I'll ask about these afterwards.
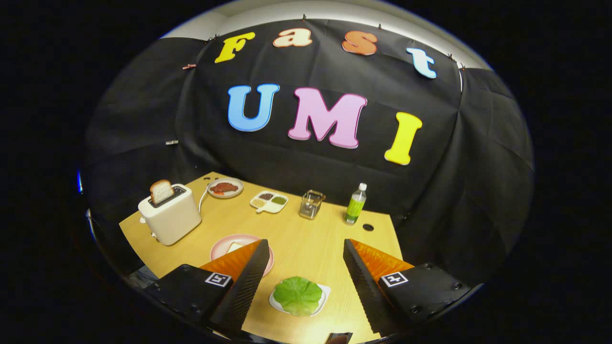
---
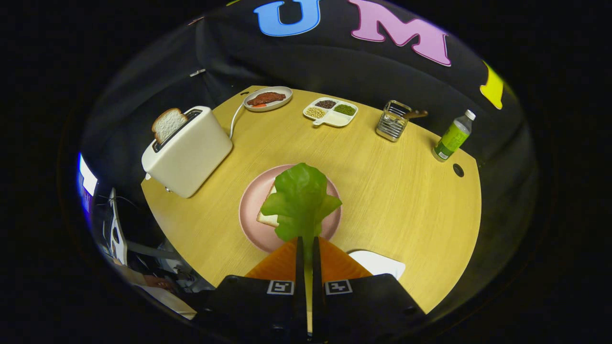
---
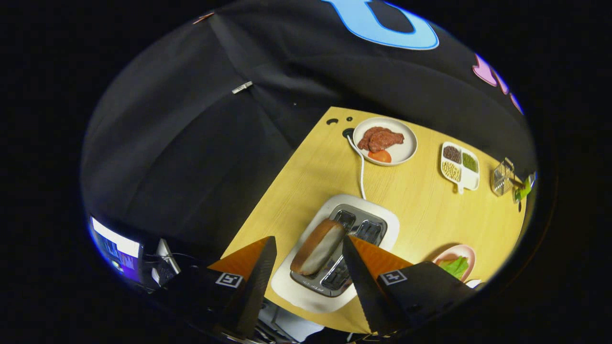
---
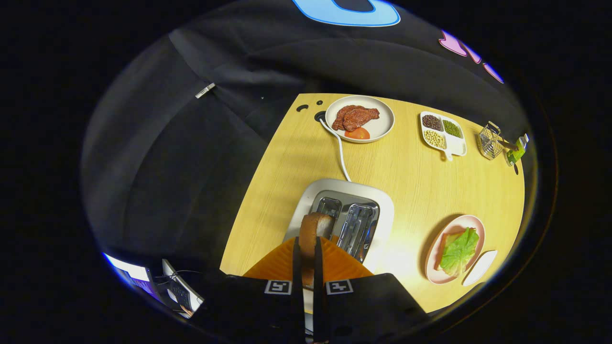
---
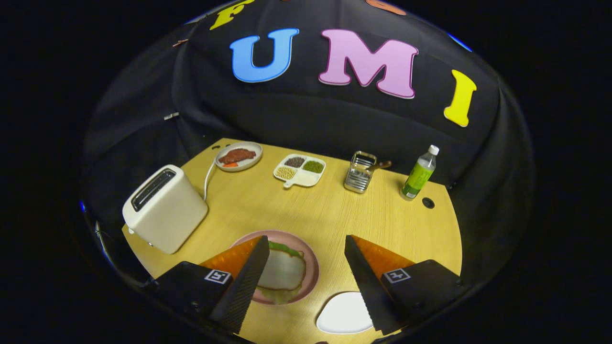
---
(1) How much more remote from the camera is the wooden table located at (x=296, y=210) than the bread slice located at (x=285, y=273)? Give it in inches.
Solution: 6.5
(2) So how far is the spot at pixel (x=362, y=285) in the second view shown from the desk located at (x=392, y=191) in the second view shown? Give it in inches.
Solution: 12.1
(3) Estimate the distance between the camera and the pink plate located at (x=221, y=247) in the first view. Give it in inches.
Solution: 15.5
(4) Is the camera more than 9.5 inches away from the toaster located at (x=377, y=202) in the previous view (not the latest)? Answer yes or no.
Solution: no
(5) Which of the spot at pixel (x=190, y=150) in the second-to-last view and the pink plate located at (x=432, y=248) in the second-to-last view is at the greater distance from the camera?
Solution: spot at pixel (x=190, y=150) in the second-to-last view
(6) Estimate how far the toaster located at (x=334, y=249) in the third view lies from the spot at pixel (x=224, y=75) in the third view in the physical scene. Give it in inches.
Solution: 32.3
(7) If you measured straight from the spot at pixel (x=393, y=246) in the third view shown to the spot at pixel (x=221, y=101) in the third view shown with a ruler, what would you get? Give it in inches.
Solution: 33.9
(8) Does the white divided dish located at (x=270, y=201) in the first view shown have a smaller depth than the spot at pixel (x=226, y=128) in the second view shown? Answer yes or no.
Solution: no
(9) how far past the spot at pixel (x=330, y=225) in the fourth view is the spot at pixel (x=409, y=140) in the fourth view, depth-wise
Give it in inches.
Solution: 7.4
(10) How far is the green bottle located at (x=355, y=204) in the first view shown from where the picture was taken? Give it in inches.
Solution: 23.6
